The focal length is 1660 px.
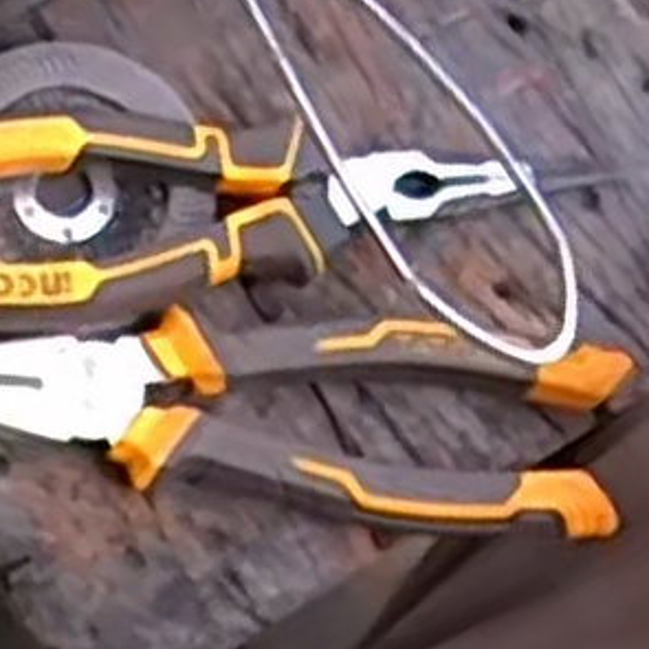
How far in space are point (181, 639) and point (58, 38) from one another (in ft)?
0.568

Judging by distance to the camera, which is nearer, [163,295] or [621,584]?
[163,295]

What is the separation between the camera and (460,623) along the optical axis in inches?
19.66

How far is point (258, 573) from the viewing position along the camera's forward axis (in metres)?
0.447

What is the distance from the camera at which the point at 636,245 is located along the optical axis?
0.489m

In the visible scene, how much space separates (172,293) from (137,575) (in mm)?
75

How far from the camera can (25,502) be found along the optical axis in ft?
1.447

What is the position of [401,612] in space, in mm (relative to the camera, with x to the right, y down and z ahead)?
(22, 86, 506)

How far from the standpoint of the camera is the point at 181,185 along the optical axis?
18.20 inches

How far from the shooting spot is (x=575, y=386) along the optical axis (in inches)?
17.99

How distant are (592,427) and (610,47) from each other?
0.114 m

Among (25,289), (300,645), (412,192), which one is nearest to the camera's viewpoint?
(25,289)

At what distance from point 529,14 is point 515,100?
0.029 metres

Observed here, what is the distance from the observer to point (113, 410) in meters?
0.432

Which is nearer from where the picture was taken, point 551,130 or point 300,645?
point 551,130

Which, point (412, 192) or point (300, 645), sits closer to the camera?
point (412, 192)

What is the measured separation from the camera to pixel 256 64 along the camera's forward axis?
48.2 centimetres

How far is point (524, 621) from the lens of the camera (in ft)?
1.614

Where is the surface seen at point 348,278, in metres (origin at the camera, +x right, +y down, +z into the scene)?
(0.007, -0.013, 0.473)

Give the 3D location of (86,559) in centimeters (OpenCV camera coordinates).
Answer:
(-6.3, 6.2, 43.9)

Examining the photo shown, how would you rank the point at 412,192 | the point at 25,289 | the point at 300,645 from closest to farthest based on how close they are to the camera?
the point at 25,289
the point at 412,192
the point at 300,645

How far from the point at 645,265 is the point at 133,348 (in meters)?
0.153

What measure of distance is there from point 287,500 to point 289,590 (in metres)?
0.027
